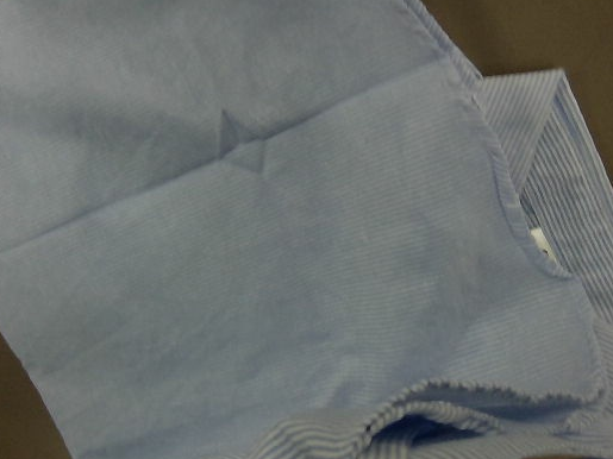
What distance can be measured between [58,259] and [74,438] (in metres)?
0.130

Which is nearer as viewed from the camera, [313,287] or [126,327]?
[313,287]

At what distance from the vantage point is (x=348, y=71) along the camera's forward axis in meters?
0.275

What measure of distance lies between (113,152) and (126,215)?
0.125ft

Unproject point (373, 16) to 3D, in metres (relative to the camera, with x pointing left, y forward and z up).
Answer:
(-0.032, 0.265, 0.104)

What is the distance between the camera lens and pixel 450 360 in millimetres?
294

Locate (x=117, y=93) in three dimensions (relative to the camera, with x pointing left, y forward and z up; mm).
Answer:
(104, 298, 75)

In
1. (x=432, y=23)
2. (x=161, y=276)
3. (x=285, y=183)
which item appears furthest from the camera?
(x=161, y=276)

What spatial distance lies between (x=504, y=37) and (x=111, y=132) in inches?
8.37

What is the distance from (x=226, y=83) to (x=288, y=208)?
74 mm

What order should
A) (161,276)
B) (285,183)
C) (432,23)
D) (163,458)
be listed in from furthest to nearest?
(163,458) > (161,276) > (285,183) > (432,23)

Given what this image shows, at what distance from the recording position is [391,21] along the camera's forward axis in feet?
0.866

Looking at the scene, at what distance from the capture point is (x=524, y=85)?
0.850ft

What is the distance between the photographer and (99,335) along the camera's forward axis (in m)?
0.352

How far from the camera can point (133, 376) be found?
1.162 feet

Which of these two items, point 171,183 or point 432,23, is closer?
point 432,23

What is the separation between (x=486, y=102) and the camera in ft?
0.870

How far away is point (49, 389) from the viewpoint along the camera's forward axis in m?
0.377

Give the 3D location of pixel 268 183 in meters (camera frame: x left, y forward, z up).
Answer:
(0.021, 0.301, 0.025)

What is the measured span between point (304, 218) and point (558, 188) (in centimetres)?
13.0

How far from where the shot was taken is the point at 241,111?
0.290 m

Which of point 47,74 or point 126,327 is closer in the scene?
point 47,74

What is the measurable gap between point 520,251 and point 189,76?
0.641ft
